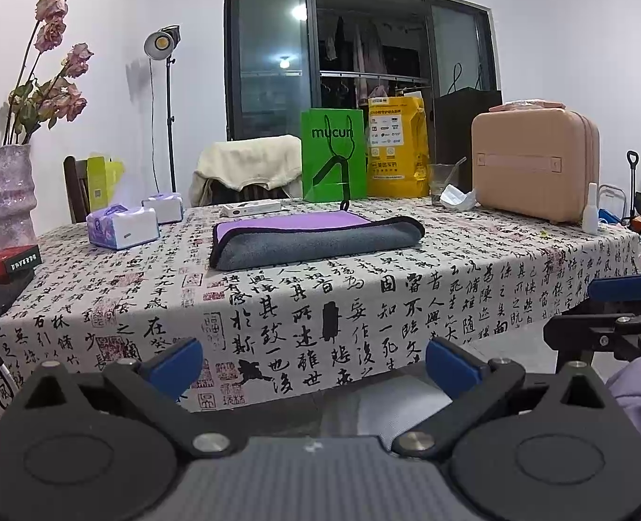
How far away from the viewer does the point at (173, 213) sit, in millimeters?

779

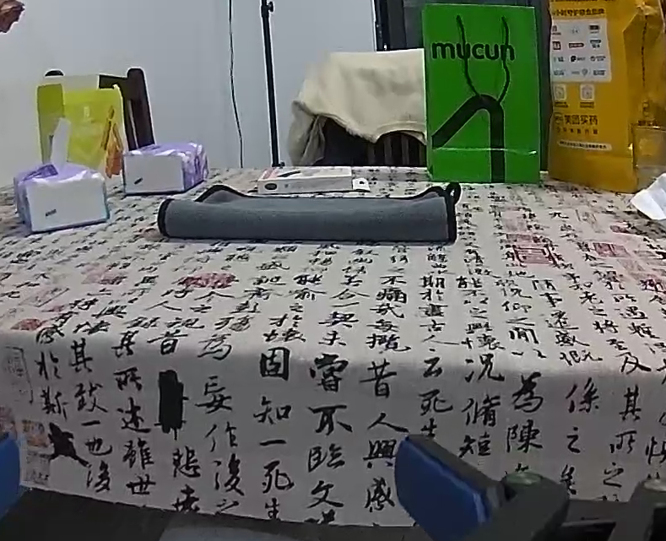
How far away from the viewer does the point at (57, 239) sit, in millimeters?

642

